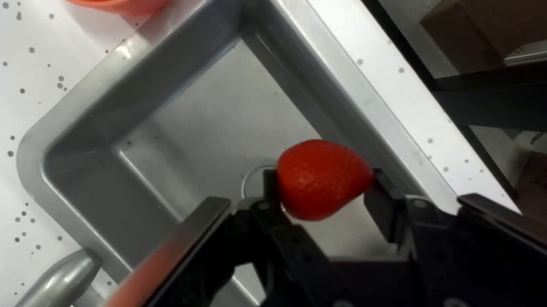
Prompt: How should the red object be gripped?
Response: Hold it gently but firmly from both sides so it isn't squashed or dropped.

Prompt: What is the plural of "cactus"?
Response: Cacti or cactuses

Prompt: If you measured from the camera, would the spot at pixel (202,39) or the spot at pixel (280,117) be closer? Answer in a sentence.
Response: The spot at pixel (202,39) is closer to the camera.

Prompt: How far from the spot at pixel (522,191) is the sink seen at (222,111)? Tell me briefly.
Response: 79.8 centimetres or so.

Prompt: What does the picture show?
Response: A black gripper holds a rounded red object above a grey metal basin set in a white speckled surface.

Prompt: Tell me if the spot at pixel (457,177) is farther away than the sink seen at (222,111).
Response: nope

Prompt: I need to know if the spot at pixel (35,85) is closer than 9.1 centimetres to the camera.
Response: nope

